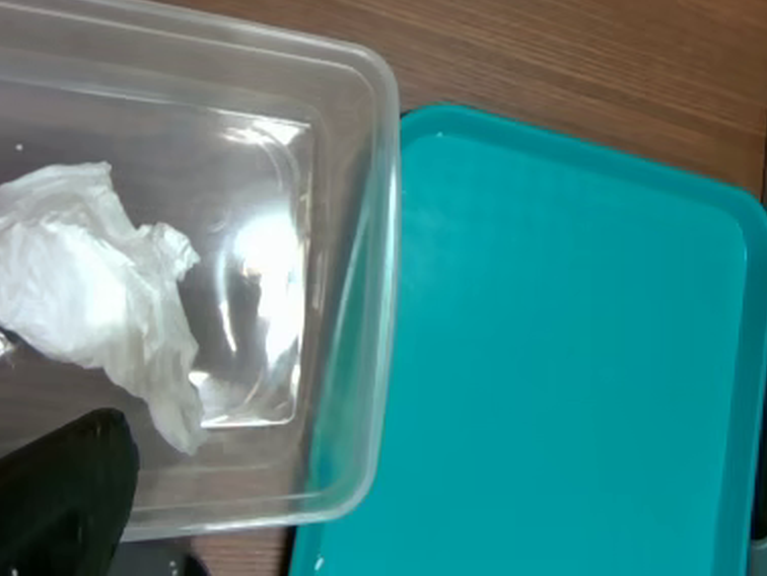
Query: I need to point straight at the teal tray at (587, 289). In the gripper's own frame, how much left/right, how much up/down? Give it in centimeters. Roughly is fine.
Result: right 8 / down 15
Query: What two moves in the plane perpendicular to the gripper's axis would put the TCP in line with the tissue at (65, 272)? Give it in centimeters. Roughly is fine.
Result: left 15 / down 6
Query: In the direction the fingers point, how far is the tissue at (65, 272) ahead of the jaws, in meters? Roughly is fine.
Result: 0.15
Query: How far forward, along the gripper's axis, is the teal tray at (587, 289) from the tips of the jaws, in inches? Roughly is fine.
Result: 11
